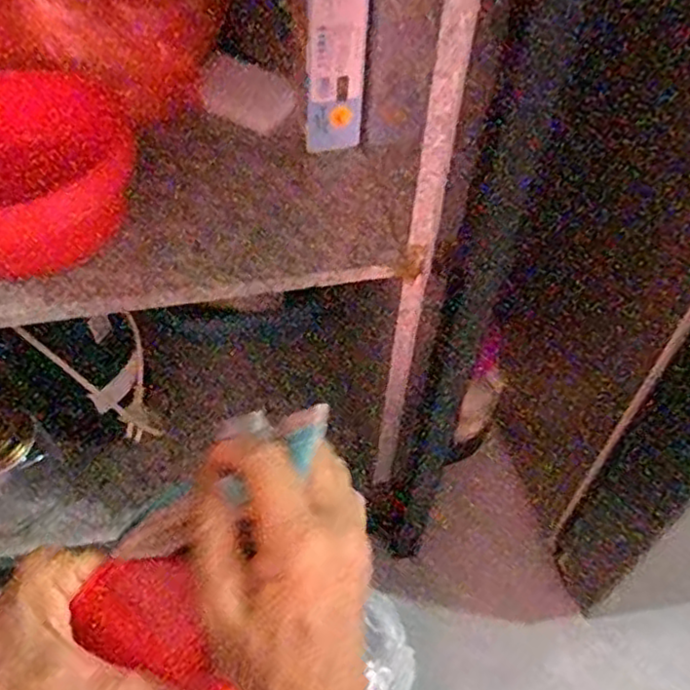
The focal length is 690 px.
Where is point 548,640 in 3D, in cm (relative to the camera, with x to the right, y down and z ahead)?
(22.0, 32.3, 77.6)

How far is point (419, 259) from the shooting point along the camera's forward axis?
0.51 m

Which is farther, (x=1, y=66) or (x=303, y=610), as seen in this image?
(x=1, y=66)

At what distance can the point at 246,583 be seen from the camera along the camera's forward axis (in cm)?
26.7

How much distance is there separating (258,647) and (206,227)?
13.49 inches

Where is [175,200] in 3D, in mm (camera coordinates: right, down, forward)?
(-134, -115, 535)

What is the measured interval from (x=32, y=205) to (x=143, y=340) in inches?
10.89

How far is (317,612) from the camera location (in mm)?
261

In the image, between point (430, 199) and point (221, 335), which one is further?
point (221, 335)

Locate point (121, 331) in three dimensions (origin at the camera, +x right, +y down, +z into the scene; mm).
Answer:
(-250, -15, 751)

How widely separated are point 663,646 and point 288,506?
0.67 meters

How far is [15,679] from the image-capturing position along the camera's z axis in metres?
0.28

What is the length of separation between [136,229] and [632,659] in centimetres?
67.9

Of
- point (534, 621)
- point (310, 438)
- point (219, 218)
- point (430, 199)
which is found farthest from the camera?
point (534, 621)

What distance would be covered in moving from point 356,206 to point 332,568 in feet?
1.12

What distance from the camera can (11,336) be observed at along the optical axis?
70.1cm

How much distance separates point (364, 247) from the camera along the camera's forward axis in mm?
519

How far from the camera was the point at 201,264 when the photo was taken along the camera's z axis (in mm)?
501

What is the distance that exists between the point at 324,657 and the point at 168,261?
0.33m

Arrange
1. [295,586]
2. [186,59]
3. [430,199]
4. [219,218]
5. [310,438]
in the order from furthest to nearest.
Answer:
[186,59]
[219,218]
[430,199]
[310,438]
[295,586]

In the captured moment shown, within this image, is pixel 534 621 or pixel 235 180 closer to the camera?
pixel 235 180

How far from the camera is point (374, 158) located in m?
0.58

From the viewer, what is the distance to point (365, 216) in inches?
21.18
